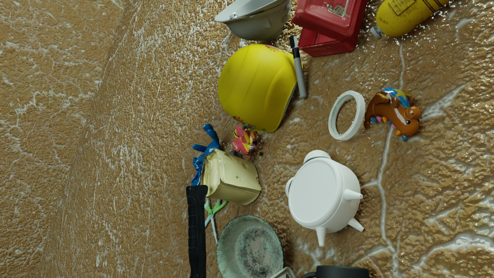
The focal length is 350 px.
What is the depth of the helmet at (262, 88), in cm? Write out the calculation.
Edge pixels: (272, 46), (240, 122)
Physical span across the line of sight ≈ 19.8 cm
Span in the image = √((272 − 240)² + (122 − 46)²) = 82 px
Distance = focal length × physical span / span in the image = 350 × 19.8 / 82 = 84.5 cm
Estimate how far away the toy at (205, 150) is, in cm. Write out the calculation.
Edge pixels: (217, 134), (191, 184)
Physical span across the line of sight ≈ 15.5 cm
Span in the image = √((217 − 191)² + (184 − 134)²) = 56 px
Distance = focal length × physical span / span in the image = 350 × 15.5 / 56 = 96.9 cm
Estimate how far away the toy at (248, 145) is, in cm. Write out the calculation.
Edge pixels: (249, 128), (249, 160)
Physical span across the line of sight ≈ 7.6 cm
Span in the image = 160 − 128 = 32 px
Distance = focal length × physical span / span in the image = 350 × 7.6 / 32 = 83.1 cm
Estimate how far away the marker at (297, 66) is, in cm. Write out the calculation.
Edge pixels: (292, 35), (303, 98)
Physical span across the line of sight ≈ 14.1 cm
Span in the image = √((303 − 292)² + (98 − 35)²) = 64 px
Distance = focal length × physical span / span in the image = 350 × 14.1 / 64 = 77.1 cm
